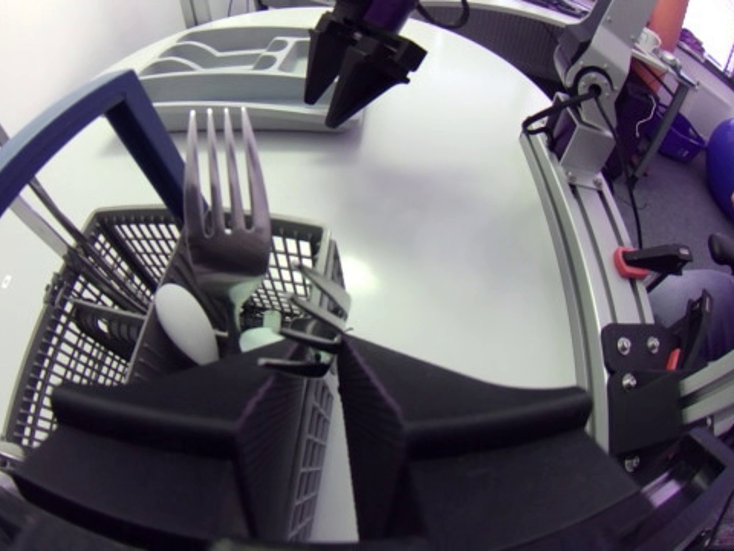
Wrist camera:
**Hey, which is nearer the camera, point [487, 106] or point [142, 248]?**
point [142, 248]

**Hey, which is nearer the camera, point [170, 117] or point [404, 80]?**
point [404, 80]

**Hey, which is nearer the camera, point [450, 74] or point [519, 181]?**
point [519, 181]

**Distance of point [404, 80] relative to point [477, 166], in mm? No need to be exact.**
159 millimeters

